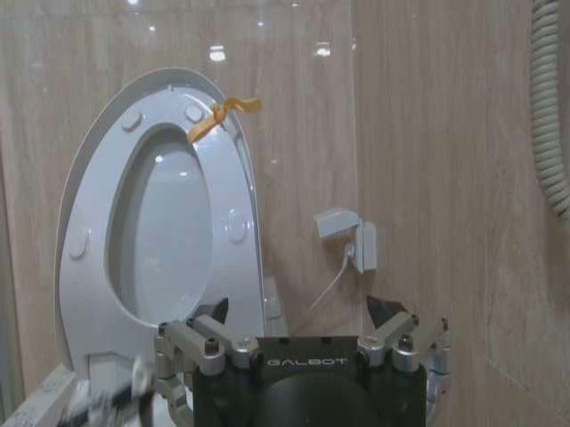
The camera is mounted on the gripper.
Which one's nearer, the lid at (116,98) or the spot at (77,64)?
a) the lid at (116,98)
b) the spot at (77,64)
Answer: a
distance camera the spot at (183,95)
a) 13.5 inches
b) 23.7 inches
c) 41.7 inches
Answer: b
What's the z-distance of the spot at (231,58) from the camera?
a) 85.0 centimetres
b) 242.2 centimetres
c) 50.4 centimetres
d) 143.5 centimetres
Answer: a
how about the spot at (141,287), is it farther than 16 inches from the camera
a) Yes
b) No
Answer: a
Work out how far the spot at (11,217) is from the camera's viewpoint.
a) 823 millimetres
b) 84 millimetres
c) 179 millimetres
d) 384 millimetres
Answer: a
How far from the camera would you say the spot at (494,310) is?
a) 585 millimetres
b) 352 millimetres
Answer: b
